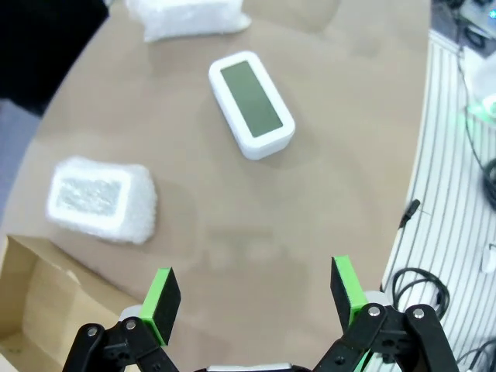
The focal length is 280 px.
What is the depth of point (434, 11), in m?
1.518
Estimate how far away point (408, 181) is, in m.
0.365
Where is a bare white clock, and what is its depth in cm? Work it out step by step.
Pixel: (253, 103)
Edge pixels: (225, 117), (277, 91)
Size in pixels = sqrt((277 - 225)^2 + (117 - 91)^2) = 58 px
True size: about 7.4 cm
Distance from the camera = focal length * true size / size in pixels = 280 * 7.4 / 58 = 35.7 cm
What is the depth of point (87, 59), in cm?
40.9
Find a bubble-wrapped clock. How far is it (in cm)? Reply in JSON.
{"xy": [100, 200], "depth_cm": 29.5}
